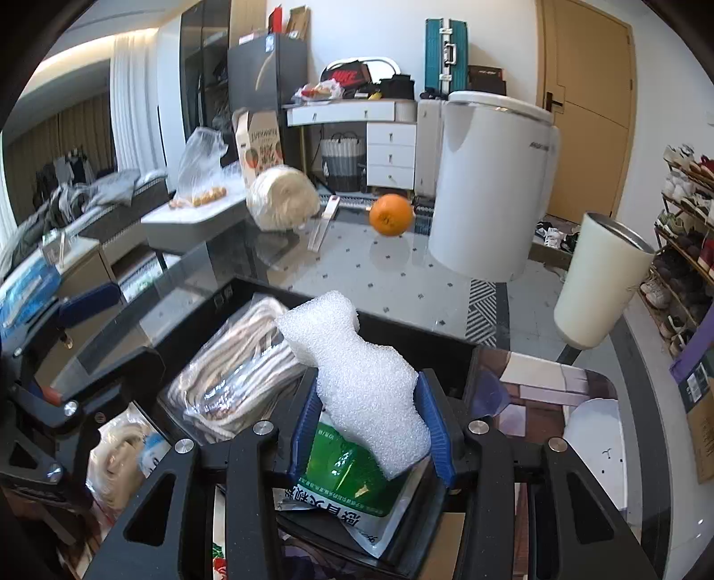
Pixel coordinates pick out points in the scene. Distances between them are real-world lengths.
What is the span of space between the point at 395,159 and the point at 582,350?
1.807m

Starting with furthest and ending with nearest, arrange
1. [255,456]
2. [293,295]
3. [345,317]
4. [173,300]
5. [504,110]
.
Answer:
1. [173,300]
2. [504,110]
3. [293,295]
4. [345,317]
5. [255,456]

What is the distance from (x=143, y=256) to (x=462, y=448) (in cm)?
201.1

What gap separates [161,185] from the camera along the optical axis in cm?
129.8

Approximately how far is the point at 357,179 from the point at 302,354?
2.066 meters

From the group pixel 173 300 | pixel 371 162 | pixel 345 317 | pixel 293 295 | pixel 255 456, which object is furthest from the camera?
pixel 371 162

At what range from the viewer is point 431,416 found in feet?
0.291

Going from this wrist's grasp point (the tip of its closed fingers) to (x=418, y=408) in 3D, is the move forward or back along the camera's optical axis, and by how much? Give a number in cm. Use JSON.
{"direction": "back", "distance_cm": 2.8}

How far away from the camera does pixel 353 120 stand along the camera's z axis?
5.104ft

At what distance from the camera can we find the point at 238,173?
1.058m

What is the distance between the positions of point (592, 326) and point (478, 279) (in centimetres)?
15.6

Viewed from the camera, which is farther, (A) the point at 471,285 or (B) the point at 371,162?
(B) the point at 371,162

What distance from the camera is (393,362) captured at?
0.367ft

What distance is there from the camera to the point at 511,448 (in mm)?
64

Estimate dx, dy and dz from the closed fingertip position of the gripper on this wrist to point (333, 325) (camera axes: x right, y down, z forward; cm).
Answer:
(-1.8, -2.9, -0.3)

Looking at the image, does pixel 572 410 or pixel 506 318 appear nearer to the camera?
pixel 572 410

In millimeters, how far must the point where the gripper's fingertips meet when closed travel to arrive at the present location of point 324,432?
45

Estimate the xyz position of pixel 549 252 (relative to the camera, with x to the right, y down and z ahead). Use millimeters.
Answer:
(309, -97, 393)

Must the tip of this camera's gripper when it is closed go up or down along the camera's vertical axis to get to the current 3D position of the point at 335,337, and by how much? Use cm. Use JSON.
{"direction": "up", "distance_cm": 2.3}

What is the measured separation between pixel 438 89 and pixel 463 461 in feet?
6.286

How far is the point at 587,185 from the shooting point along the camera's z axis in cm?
157.5

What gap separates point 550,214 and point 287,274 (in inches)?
95.05

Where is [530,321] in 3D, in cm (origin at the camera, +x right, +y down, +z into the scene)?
(17.5, 1.4, 26.3)

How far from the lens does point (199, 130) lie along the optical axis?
740mm

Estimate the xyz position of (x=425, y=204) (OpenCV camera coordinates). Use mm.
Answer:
(384, -719, 1770)

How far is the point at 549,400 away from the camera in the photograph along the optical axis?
184 mm

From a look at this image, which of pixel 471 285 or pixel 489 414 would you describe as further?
pixel 471 285
